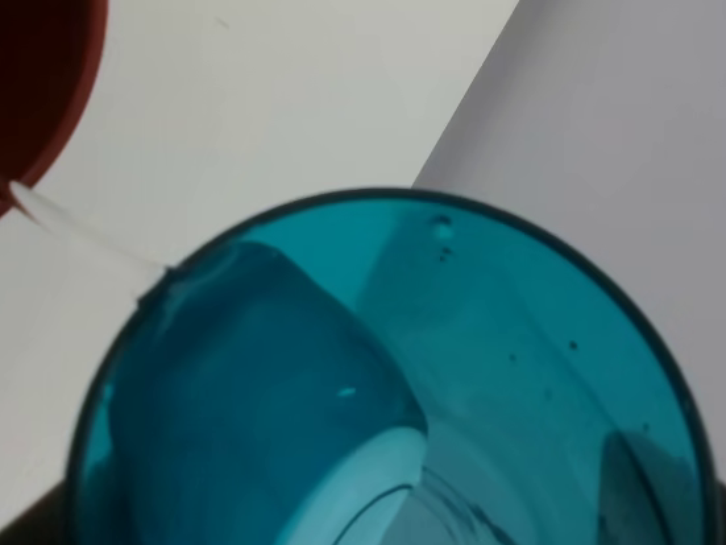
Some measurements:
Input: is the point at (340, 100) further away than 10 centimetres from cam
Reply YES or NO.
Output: YES
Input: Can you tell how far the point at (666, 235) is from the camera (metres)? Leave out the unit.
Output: 0.429
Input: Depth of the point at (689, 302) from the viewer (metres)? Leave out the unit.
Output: 0.421
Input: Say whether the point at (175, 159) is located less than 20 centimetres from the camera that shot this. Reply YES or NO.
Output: NO
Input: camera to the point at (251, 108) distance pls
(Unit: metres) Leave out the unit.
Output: 0.301
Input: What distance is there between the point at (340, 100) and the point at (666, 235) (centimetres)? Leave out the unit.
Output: 20.0
